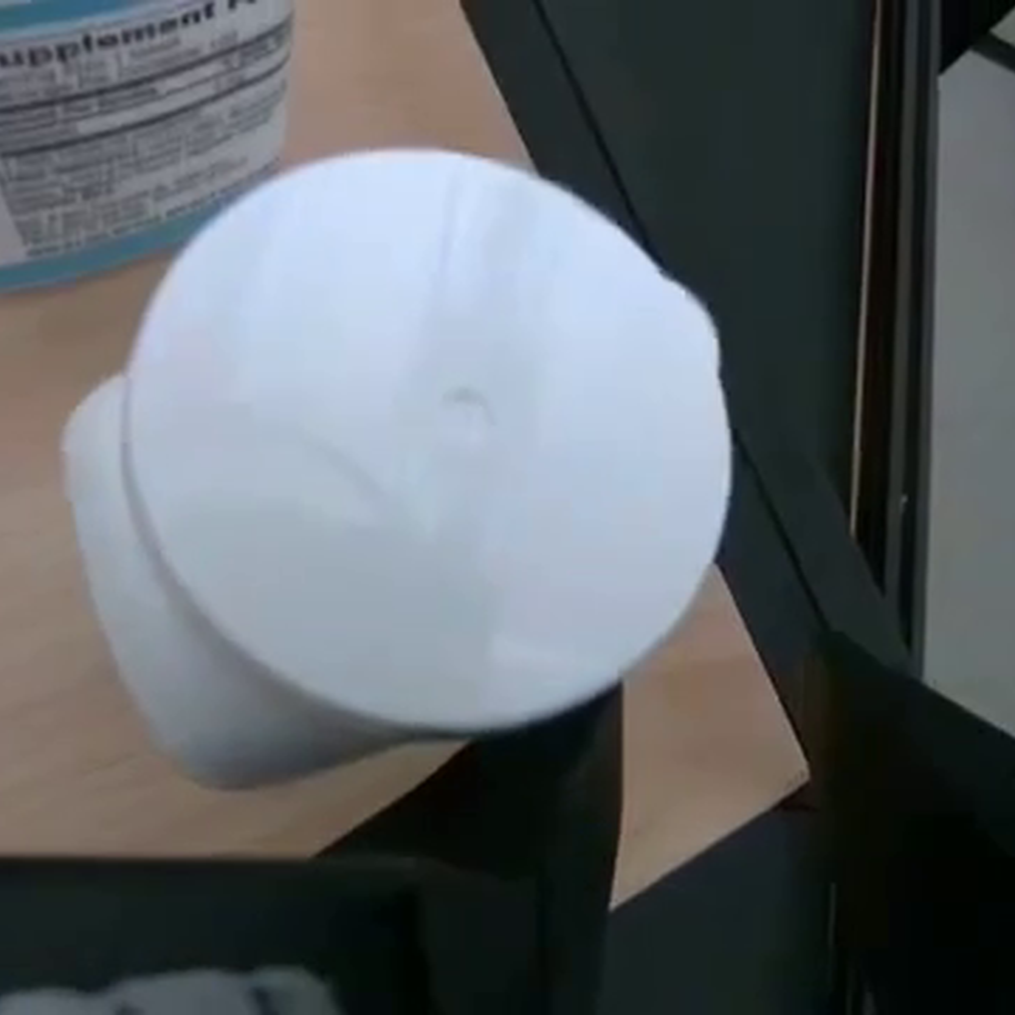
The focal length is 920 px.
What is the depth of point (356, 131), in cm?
15.1
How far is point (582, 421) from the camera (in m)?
0.065
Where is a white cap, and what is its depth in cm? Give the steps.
Location: (427, 432)
Edge pixels: (125, 441), (728, 441)
Apparent size = 728 - 125 = 603 px
True size ≈ 4.1 cm
Distance from the camera = focal length × true size / apparent size = 920 × 4.1 / 603 = 6.3 cm
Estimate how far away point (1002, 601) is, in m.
1.472
